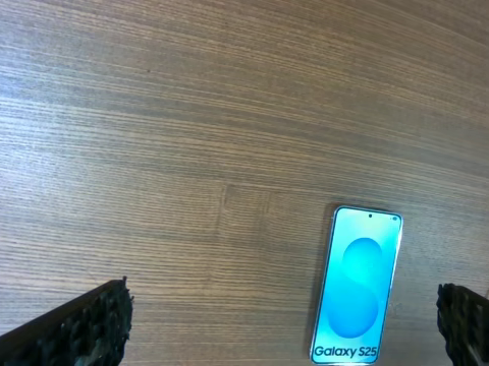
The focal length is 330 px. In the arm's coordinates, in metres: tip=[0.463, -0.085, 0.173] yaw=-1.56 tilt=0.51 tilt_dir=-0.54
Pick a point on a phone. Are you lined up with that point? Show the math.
Phone: pixel (366, 229)
Spot straight below the gripper: (226, 217)
Error right in the image ≈ 0.126 m
Error up in the image ≈ -0.013 m
Image right, in the arm's axes = (cos(yaw), sin(yaw)) = (cos(-1.56), sin(-1.56)) = (0.011, -1.000)
Image up, in the arm's axes = (-sin(yaw), cos(yaw)) = (1.000, 0.011)
Move = error right * image right + error up * image up = 0.126 * (0.011, -1.000) + (-0.013) * (1.000, 0.011) = (-0.012, -0.126) m
Goal = tip + move = (0.463, -0.085) + (-0.012, -0.126) = (0.451, -0.211) m
Distance to move = sqrt((-0.012)^2 + (-0.126)^2) = 0.127 m
Lined up (within 0.02 m)? 0.127 >= 0.02, so no
